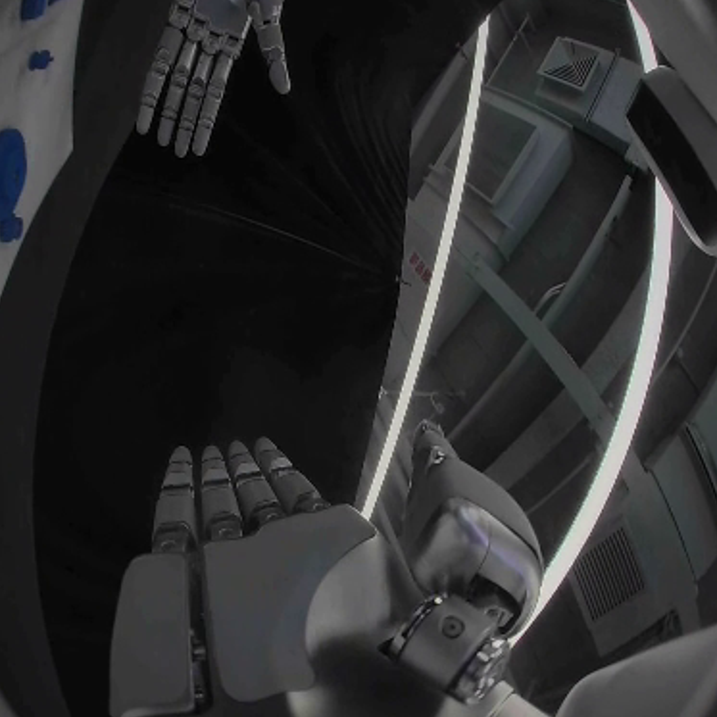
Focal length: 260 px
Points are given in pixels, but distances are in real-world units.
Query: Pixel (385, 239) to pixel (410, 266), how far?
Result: 149 centimeters.
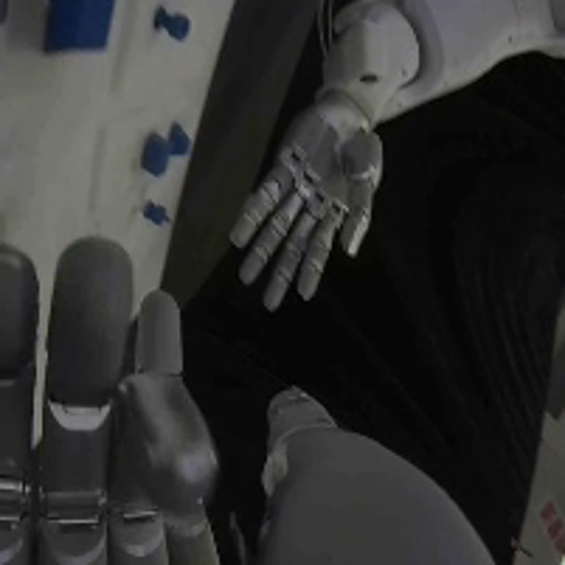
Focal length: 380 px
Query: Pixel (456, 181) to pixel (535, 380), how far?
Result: 62 centimeters.
